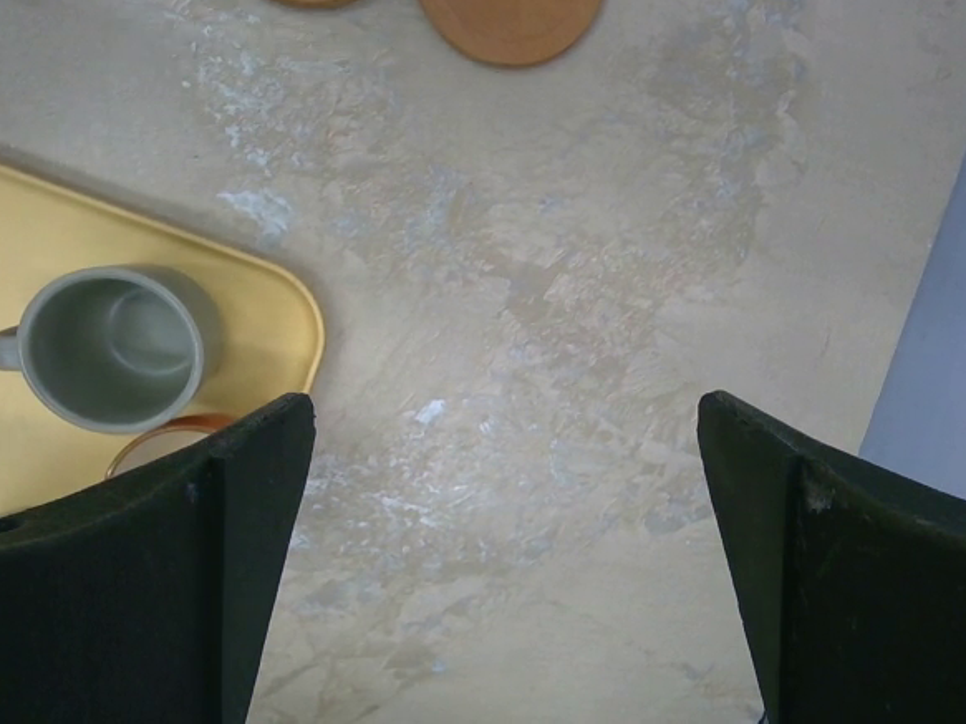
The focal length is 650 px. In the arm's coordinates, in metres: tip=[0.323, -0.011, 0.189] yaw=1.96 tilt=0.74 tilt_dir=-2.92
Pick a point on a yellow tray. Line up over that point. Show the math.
Yellow tray: pixel (37, 231)
Where the gripper would land: (452, 308)
Offset right in the picture ~ -0.183 m
Offset up in the picture ~ 0.039 m
Picture right, in the arm's axes = (cos(yaw), sin(yaw)) = (cos(1.96), sin(1.96)) = (-0.379, 0.925)
Picture up, in the arm's axes = (-sin(yaw), cos(yaw)) = (-0.925, -0.379)
Move = offset right * picture right + offset up * picture up = -0.183 * (-0.379, 0.925) + 0.039 * (-0.925, -0.379) = (0.033, -0.184) m
Goal = tip + move = (0.323, -0.011) + (0.033, -0.184) = (0.356, -0.195) m
Length of the move = sqrt(0.033**2 + (-0.184)**2) = 0.187 m
Lined up before moving (within 0.02 m)? 0.187 >= 0.02, so no
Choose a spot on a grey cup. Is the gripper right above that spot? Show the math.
Grey cup: pixel (118, 343)
Where the gripper would land: (452, 308)
Offset right in the picture ~ -0.152 m
Offset up in the picture ~ -0.011 m
Picture right, in the arm's axes = (cos(yaw), sin(yaw)) = (cos(1.96), sin(1.96)) = (-0.379, 0.925)
Picture up, in the arm's axes = (-sin(yaw), cos(yaw)) = (-0.925, -0.379)
Move = offset right * picture right + offset up * picture up = -0.152 * (-0.379, 0.925) + (-0.011) * (-0.925, -0.379) = (0.068, -0.136) m
Goal = tip + move = (0.323, -0.011) + (0.068, -0.136) = (0.391, -0.147) m
Length of the move = sqrt(0.068**2 + (-0.136)**2) = 0.152 m
Lined up (within 0.02 m)? 0.152 >= 0.02, so no
